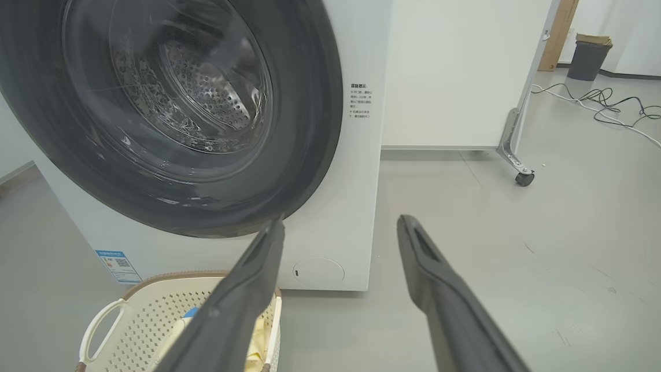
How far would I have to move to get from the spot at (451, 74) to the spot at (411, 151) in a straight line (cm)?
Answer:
37.0 centimeters
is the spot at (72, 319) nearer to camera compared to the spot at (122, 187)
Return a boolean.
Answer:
False
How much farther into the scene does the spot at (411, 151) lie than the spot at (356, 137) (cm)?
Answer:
82.2 centimeters
